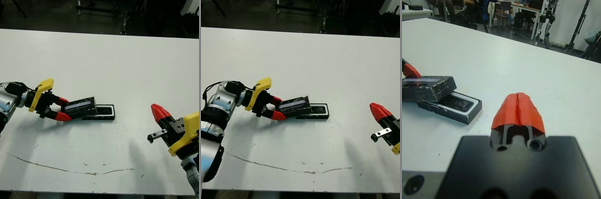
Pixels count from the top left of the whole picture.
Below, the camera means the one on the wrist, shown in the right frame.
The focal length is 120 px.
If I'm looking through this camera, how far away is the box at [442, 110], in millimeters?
223 mm

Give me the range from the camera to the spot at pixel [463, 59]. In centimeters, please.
42.2 cm

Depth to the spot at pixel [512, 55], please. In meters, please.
0.492 m

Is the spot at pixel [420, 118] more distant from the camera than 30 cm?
no

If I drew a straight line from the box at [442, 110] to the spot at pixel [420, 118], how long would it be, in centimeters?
4.1 cm

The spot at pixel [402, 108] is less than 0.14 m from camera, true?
no

